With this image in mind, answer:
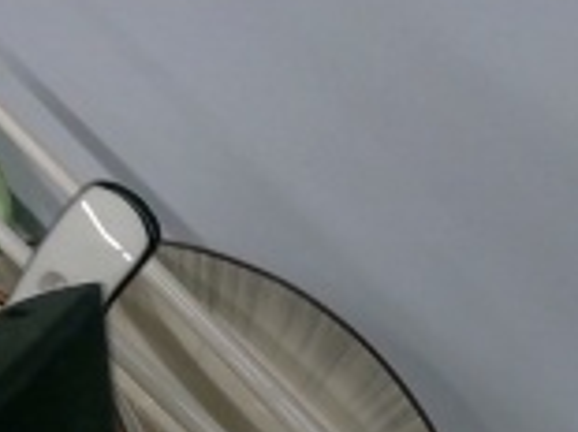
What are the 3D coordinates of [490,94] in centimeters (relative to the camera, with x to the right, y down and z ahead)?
(5.9, -3.5, 23.4)

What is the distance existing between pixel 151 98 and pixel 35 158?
36mm

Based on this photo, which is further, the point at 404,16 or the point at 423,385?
the point at 404,16

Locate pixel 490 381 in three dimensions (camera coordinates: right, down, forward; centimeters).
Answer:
(5.3, 4.4, 20.8)

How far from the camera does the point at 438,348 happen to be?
0.211 meters

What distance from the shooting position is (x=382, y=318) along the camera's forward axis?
215 millimetres

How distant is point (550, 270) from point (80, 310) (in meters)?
0.157

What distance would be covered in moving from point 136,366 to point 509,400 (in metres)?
0.096

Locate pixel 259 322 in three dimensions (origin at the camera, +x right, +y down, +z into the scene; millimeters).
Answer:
(-6, 25, 189)

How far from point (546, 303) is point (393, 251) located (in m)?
0.044

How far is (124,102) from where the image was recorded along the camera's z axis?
241mm

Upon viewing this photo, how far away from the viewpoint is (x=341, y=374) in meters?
0.186

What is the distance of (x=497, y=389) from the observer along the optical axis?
0.679 ft

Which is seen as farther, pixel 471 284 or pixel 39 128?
pixel 39 128

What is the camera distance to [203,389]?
7.90 inches

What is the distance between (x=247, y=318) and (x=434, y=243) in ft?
0.198

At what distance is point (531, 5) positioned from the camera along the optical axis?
24.2 centimetres

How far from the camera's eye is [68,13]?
25.1 cm

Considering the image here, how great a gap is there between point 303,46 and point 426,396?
10.8 centimetres

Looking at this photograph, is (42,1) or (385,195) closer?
(385,195)

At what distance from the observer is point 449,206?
0.224 m
